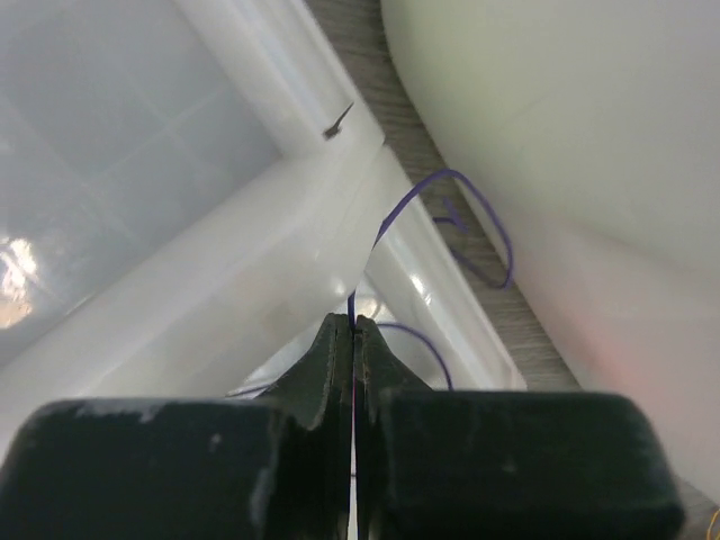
**what depth is pixel (277,92) at
[cm]**
11 cm

**Need the farther of pixel (506,52) and pixel (262,154) from the camera.**
pixel (262,154)

**Please give distance of pixel (277,92) from pixel (32,145). [cm]**
8 cm

